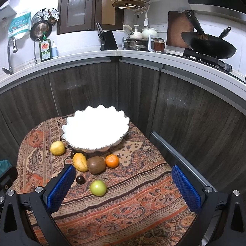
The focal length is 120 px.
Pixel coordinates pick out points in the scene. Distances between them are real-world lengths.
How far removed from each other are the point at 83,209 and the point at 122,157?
233 millimetres

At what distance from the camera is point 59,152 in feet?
1.288

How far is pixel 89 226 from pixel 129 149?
311mm

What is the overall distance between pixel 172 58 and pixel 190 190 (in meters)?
0.412

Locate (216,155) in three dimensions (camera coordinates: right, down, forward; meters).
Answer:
(0.335, 0.111, 0.304)

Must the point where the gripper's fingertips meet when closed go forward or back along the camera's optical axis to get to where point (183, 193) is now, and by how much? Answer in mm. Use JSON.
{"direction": "back", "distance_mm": 52}

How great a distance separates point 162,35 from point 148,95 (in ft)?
2.743

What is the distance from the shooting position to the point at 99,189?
27.7 cm

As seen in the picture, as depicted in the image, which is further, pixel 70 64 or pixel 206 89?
pixel 70 64

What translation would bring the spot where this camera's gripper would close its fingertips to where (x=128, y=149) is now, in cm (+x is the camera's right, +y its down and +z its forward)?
(1.8, 5.8, 31.8)

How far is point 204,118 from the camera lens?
0.328 m

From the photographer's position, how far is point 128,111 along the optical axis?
78.4 cm

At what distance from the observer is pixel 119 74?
0.747 meters

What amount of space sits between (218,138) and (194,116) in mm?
121

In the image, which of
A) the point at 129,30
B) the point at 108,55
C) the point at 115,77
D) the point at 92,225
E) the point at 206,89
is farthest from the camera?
the point at 129,30

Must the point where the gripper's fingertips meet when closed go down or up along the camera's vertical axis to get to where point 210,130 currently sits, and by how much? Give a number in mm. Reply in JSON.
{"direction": "up", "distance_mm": 23}

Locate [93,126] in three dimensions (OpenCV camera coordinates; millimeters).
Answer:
(-142, 13, 556)

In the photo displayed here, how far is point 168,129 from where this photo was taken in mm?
507

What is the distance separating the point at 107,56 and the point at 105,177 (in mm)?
687

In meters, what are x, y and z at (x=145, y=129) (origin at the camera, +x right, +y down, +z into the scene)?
(0.129, 0.036, 0.671)

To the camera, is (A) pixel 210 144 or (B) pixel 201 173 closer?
(A) pixel 210 144

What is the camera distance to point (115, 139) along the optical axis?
0.480 meters

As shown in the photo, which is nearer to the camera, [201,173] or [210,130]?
[210,130]

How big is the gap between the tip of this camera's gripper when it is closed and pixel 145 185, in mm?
242

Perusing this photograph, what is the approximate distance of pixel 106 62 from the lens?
683mm

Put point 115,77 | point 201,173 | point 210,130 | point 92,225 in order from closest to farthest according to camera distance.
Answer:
point 92,225 → point 210,130 → point 201,173 → point 115,77

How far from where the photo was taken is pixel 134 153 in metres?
0.428
